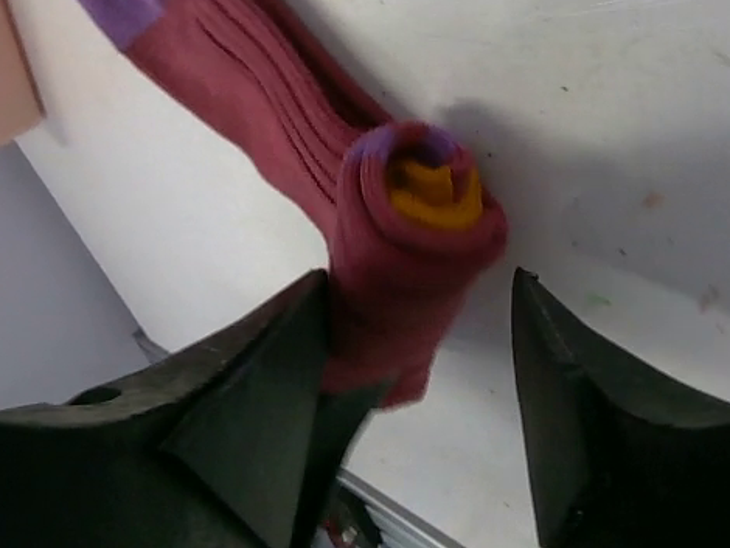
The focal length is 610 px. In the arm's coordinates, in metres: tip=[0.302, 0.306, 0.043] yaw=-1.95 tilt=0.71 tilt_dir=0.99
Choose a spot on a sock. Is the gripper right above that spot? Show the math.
Sock: pixel (385, 185)
Where the gripper would land: (419, 288)
Offset right in the picture ≈ -0.011 m
Offset up in the picture ≈ 0.027 m
Picture right, in the arm's axes = (cos(yaw), sin(yaw)) = (cos(-1.95), sin(-1.95)) = (-0.370, -0.929)
Picture up, in the arm's axes = (-sin(yaw), cos(yaw)) = (0.929, -0.370)
Move = offset right × picture right + offset up × picture up = -0.011 × (-0.370, -0.929) + 0.027 × (0.929, -0.370) = (0.029, 0.000) m
New position = tip + move = (0.302, 0.306) + (0.029, 0.000) = (0.331, 0.306) m
Length of the move = √(0.029² + 0.000²) = 0.029 m
Lined up (within 0.02 m)? 0.029 ≥ 0.02, so no
